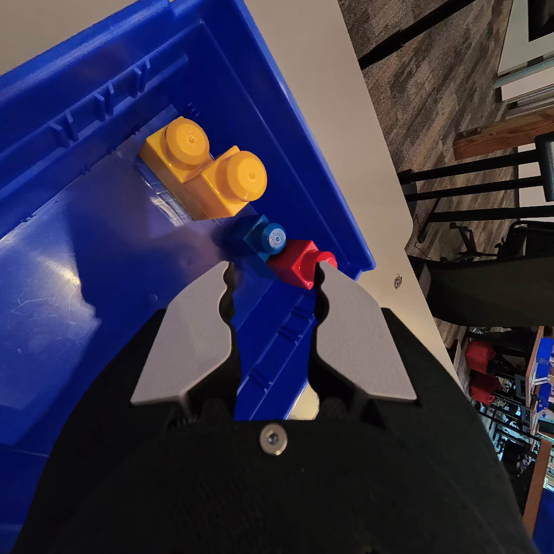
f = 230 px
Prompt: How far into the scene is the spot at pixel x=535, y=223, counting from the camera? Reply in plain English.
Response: In this image, the depth of the spot at pixel x=535, y=223 is roughly 2100 millimeters.

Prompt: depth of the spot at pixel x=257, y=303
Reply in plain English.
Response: As far as I can tell, the spot at pixel x=257, y=303 is 264 millimeters from the camera.

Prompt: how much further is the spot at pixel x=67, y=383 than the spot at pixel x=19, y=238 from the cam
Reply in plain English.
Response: The difference in camera distance, the spot at pixel x=67, y=383 minus the spot at pixel x=19, y=238, is 26 millimeters.

